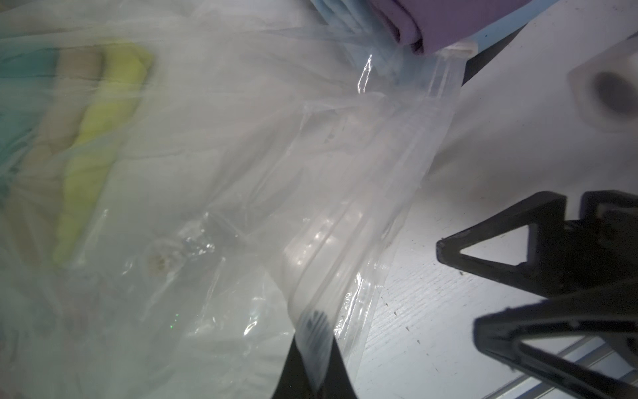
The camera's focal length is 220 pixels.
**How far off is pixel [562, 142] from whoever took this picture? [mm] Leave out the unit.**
235

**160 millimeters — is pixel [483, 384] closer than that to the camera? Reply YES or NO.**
NO

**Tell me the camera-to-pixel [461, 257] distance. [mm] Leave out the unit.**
151

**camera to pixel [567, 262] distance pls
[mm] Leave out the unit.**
136

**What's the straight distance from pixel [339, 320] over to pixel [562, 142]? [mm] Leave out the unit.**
294

